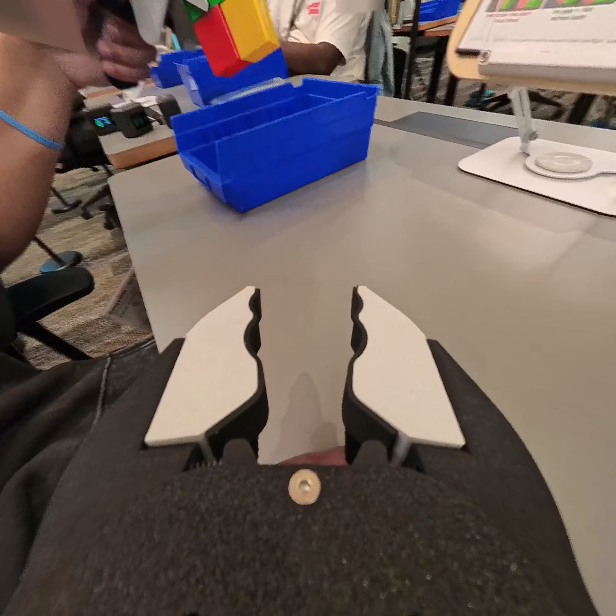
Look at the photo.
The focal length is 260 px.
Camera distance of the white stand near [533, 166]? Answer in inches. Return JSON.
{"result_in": 14.6}
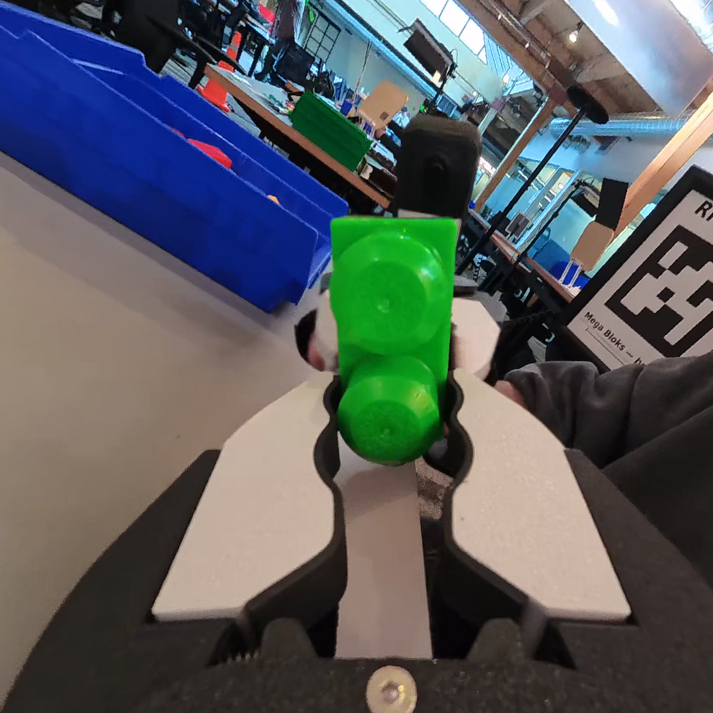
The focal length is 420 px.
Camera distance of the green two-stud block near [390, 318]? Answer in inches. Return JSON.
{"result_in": 3.9}
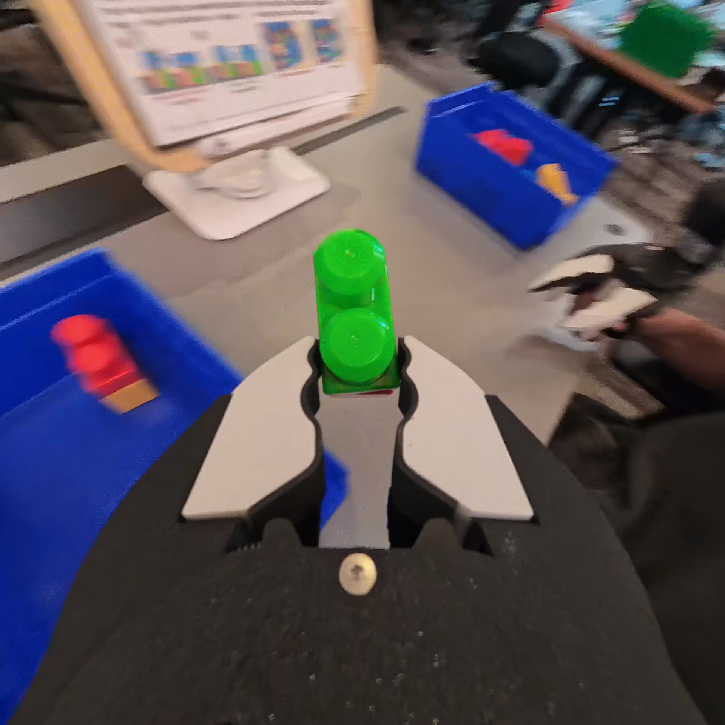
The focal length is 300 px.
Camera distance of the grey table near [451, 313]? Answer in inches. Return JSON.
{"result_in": 17.1}
